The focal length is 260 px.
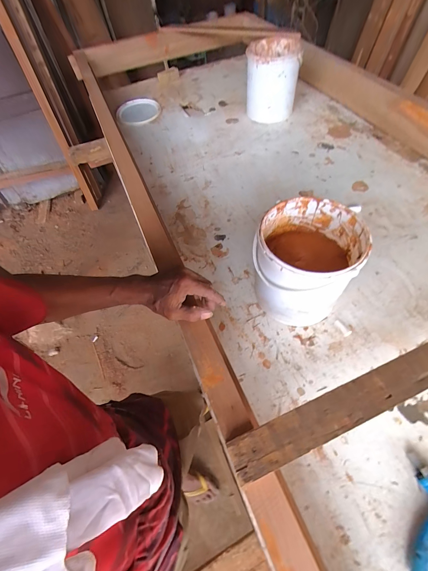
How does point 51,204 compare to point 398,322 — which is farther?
point 51,204

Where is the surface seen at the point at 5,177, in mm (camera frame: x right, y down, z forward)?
(-1456, -753, 1832)

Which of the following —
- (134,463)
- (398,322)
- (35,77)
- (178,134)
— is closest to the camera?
(134,463)

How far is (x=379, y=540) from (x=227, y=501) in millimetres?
887

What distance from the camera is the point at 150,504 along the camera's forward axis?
36.9 centimetres

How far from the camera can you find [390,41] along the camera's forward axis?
1.826 meters

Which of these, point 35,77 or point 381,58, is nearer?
point 35,77

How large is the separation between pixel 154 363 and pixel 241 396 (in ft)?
3.601

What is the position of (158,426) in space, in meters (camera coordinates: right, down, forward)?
(-0.116, 0.294, 0.548)

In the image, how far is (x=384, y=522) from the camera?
0.383 m

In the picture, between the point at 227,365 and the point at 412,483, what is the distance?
33.4 cm

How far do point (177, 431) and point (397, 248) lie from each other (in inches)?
26.53

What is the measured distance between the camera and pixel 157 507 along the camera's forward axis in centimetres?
37.4

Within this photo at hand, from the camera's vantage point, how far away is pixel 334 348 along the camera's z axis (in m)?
0.519

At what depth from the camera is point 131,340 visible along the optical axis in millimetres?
1482

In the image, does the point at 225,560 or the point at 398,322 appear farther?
the point at 398,322

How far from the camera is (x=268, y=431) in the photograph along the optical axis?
0.343m

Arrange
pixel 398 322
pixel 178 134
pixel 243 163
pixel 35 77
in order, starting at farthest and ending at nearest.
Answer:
1. pixel 35 77
2. pixel 178 134
3. pixel 243 163
4. pixel 398 322

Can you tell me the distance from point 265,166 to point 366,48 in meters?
1.946

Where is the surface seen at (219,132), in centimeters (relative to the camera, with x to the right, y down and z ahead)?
(1.9, -54.5, 93.5)

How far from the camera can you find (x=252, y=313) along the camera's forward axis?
575mm

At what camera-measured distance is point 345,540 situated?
1.239 ft

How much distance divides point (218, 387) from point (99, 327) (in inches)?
51.92
